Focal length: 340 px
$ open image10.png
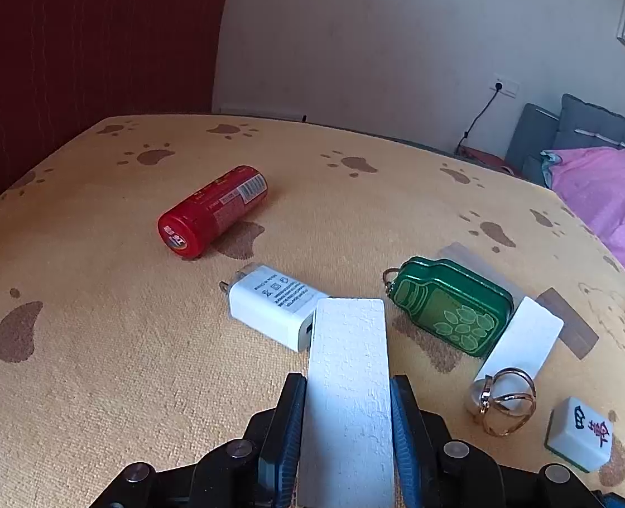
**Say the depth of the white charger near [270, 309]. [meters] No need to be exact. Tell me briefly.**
Somewhere near 0.16 meters.

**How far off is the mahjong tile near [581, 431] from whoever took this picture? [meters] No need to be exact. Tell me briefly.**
It's 0.12 meters away.

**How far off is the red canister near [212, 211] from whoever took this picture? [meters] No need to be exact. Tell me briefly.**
Maybe 0.21 meters.

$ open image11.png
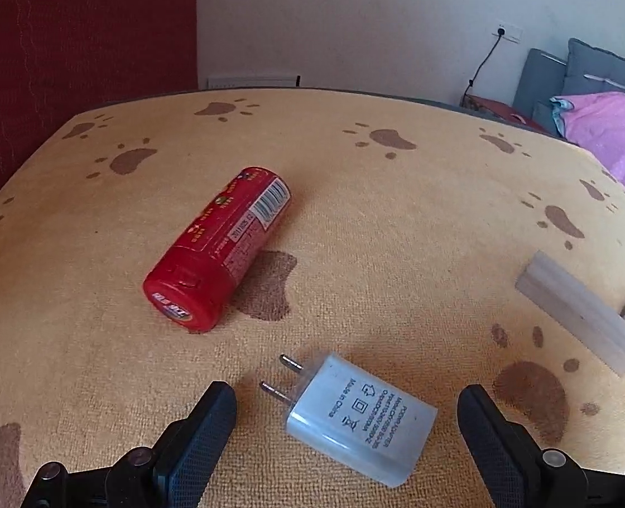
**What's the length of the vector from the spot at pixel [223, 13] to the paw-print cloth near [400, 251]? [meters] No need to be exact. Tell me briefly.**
roughly 1.49 meters

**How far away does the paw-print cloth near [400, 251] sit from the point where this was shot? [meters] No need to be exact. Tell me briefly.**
Roughly 0.18 meters.

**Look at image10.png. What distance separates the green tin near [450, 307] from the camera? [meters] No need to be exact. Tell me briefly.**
0.17 meters, roughly.

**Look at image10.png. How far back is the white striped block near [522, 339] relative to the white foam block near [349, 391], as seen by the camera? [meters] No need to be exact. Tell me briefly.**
Just about 0.05 meters.

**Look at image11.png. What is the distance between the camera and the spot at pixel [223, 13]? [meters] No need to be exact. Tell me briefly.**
It's roughly 1.17 meters from the lens.

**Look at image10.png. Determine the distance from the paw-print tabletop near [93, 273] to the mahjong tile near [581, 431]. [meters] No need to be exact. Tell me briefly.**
Around 0.29 meters, point to point.

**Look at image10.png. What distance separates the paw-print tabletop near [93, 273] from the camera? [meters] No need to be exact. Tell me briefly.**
About 0.18 meters.

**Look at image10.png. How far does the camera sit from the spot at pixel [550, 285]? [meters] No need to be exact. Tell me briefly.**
The depth is 0.26 meters.

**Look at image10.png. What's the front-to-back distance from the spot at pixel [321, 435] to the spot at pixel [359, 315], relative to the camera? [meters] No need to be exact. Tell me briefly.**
About 0.04 meters.

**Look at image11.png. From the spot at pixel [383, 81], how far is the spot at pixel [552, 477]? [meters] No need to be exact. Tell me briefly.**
Looks like 1.65 meters.

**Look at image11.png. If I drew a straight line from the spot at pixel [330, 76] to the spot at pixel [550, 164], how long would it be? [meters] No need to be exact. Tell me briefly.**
Just about 1.31 meters.

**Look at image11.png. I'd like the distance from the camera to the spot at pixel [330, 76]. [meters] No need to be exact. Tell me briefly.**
About 1.42 meters.

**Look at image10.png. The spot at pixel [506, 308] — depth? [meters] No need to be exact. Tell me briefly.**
About 0.16 meters from the camera.

